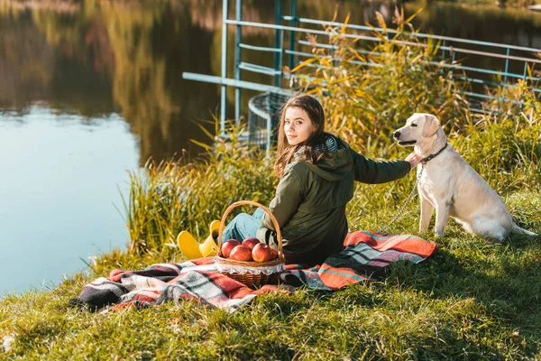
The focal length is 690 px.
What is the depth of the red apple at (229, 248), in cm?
371.5
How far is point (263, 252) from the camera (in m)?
3.56
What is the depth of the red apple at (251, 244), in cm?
368.7
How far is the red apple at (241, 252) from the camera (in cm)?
360.7
